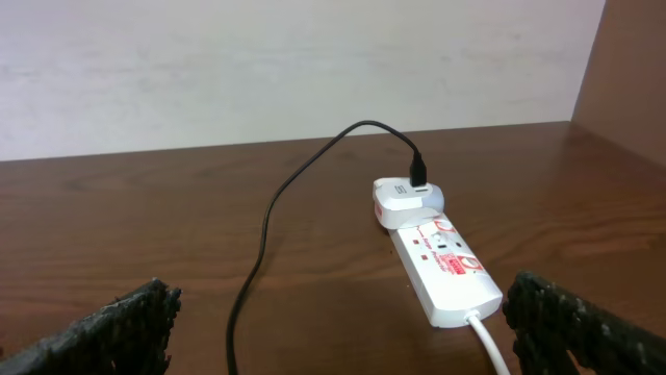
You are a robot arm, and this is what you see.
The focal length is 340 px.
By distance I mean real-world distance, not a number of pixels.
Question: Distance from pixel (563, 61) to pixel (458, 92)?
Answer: about 20.1 cm

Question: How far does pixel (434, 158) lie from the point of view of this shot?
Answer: about 54.5 cm

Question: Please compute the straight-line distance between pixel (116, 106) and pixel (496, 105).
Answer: about 68.0 cm

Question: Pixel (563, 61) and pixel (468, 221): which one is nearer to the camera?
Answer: pixel (468, 221)

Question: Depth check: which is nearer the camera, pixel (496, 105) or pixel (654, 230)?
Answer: pixel (654, 230)

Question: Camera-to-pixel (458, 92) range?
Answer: about 62.0 cm

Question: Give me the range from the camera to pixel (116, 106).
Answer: about 55.4 cm

